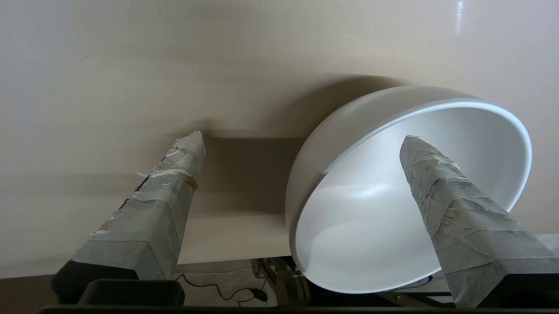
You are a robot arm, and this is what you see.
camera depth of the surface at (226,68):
12.8 centimetres
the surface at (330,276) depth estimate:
15.0 centimetres
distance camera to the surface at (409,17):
13.2 centimetres
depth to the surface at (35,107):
12.1 centimetres
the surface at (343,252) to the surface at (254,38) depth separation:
4.3 centimetres
